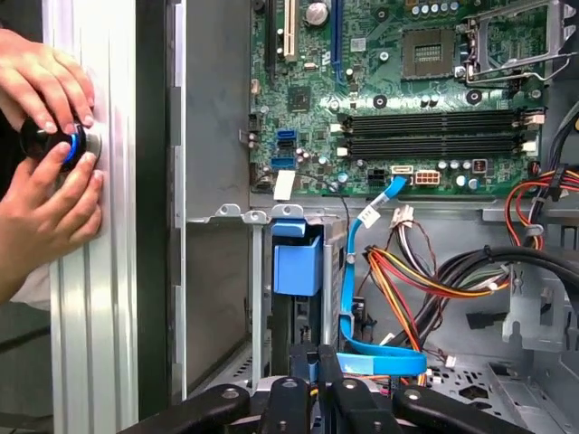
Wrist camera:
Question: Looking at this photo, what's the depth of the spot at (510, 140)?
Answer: Around 27.8 cm.

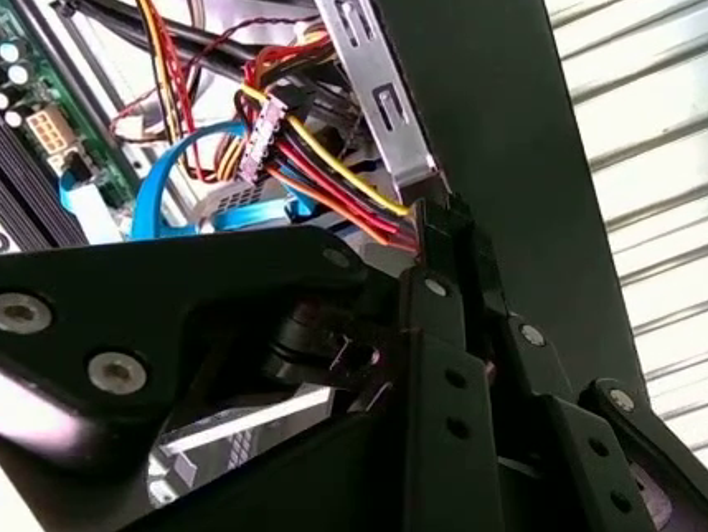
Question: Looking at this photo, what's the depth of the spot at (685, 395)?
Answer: Around 42.6 cm.

